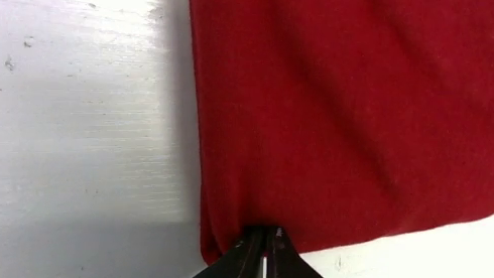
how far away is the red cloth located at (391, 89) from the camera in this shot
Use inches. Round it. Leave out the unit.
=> 6
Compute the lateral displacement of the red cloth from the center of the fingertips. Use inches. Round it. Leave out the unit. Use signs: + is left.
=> -2
